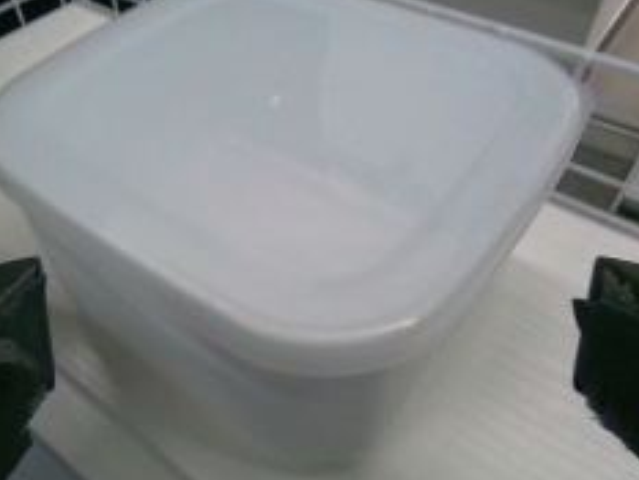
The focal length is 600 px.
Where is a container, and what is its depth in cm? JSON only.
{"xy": [278, 157], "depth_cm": 13.3}
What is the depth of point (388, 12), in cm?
17.1
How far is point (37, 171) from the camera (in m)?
0.132
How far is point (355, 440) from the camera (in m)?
0.142
